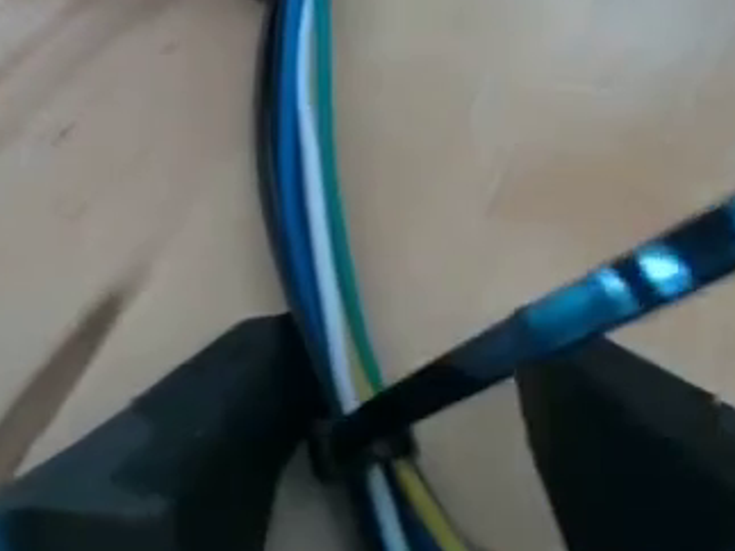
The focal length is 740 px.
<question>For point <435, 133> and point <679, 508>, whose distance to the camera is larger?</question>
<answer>point <435, 133></answer>
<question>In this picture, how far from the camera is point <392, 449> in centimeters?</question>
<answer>~9.1 centimetres</answer>
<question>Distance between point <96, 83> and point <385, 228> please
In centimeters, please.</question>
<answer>~4.7 centimetres</answer>
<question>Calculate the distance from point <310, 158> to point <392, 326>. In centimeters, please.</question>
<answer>~2.5 centimetres</answer>
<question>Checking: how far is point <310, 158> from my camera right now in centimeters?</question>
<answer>~10.1 centimetres</answer>
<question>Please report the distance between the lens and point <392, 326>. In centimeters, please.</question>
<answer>~10.0 centimetres</answer>
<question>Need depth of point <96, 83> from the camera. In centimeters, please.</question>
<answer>~10.4 centimetres</answer>
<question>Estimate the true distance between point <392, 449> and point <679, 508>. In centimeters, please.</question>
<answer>~3.3 centimetres</answer>
